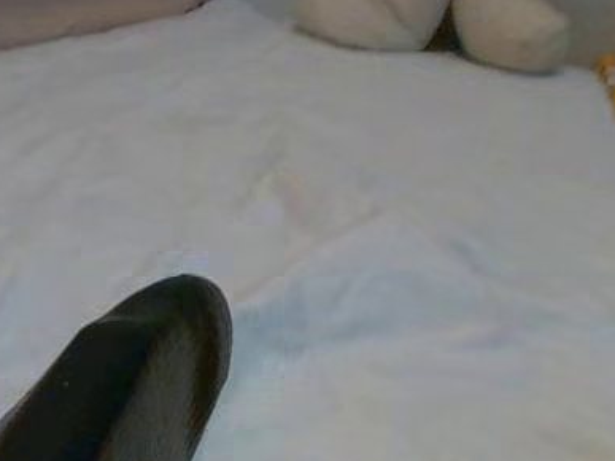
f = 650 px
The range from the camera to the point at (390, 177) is 60.8 cm.
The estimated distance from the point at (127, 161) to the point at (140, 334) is 54.4 cm.
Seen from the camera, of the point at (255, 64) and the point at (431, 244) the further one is the point at (255, 64).
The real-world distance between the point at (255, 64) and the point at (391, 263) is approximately 56.8 cm.
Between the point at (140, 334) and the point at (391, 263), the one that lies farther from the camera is the point at (391, 263).
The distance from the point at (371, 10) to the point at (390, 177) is 57.7 cm.
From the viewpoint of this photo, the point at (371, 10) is 108.8 cm away.
